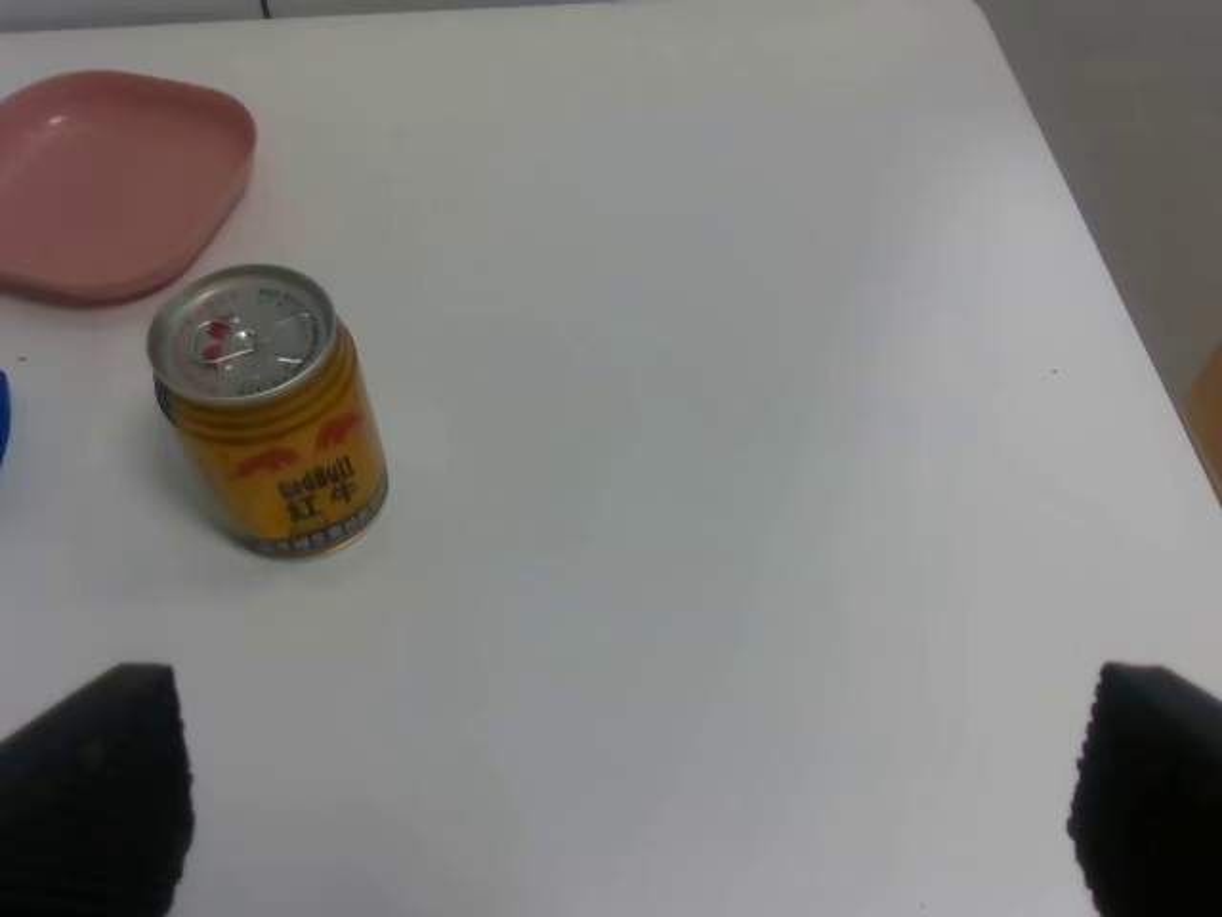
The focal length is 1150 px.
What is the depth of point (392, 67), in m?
0.613
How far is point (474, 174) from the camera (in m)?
0.561
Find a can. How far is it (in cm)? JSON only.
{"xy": [273, 409], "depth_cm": 36.8}
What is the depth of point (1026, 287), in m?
0.514
